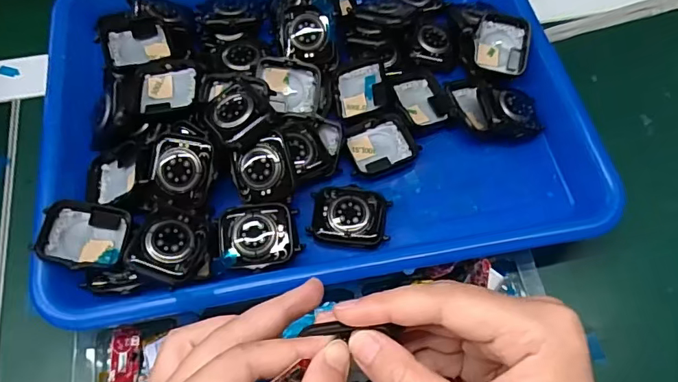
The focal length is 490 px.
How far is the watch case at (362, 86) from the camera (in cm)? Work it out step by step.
Endpoints: (334, 97), (387, 83)
Actual size ≈ 3.6 cm
Size in the image = √((387 - 334)² + (97 - 83)²) = 55 px
Distance = focal length · actual size / size in the image = 490 · 3.6 / 55 = 32.1 cm
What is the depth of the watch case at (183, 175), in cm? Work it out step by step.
Endpoints: (183, 135), (183, 207)
Actual size ≈ 4.1 cm
Size in the image = 207 - 135 = 72 px
Distance = focal length · actual size / size in the image = 490 · 4.1 / 72 = 27.9 cm
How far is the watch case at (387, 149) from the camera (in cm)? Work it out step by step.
Endpoints: (351, 158), (409, 131)
Actual size ≈ 4.1 cm
Size in the image = √((409 - 351)² + (158 - 131)²) = 64 px
Distance = focal length · actual size / size in the image = 490 · 4.1 / 64 = 31.4 cm
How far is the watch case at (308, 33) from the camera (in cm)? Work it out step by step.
Endpoints: (309, 5), (309, 63)
Actual size ≈ 3.9 cm
Size in the image = 63 - 5 = 58 px
Distance = focal length · actual size / size in the image = 490 · 3.9 / 58 = 32.9 cm
